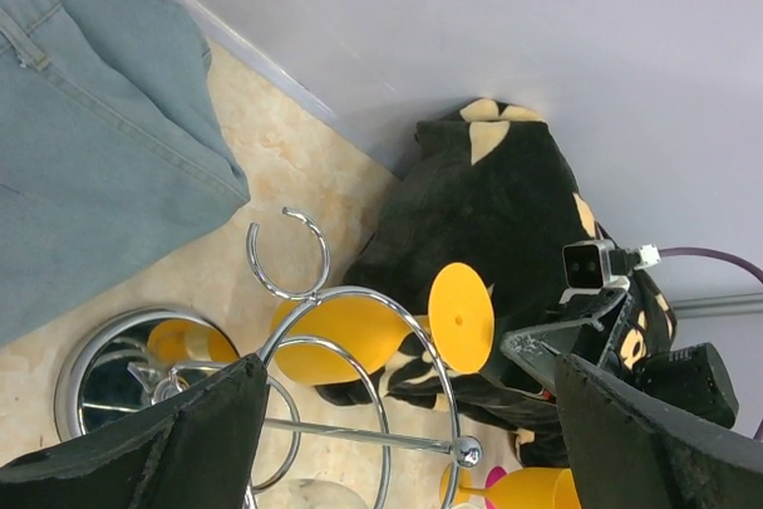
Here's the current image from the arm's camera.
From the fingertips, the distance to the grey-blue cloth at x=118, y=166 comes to 13.0 inches.
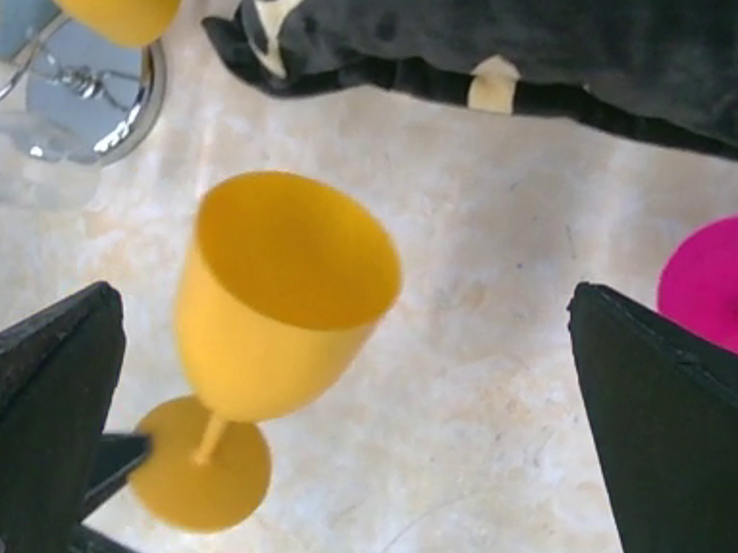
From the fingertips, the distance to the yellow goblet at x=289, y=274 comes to 5.8 inches.
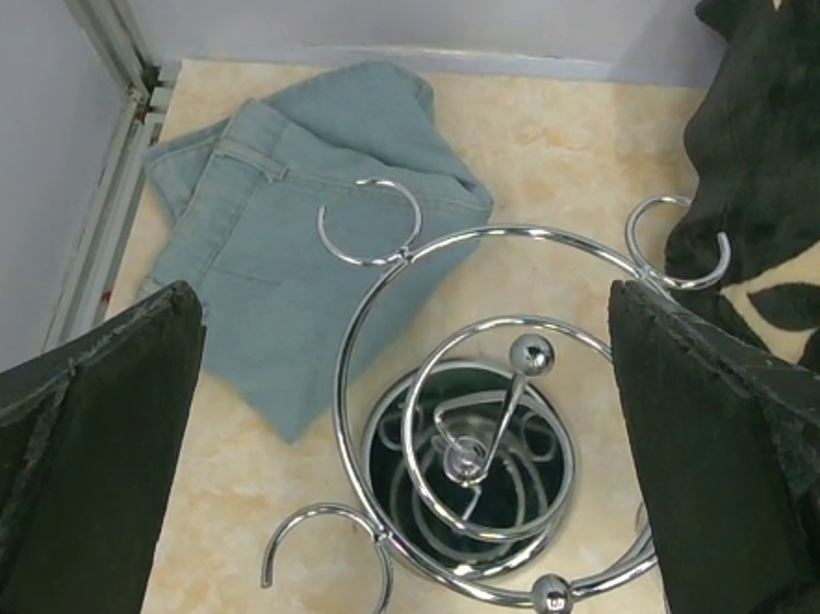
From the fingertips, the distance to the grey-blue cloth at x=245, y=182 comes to 17.1 inches.
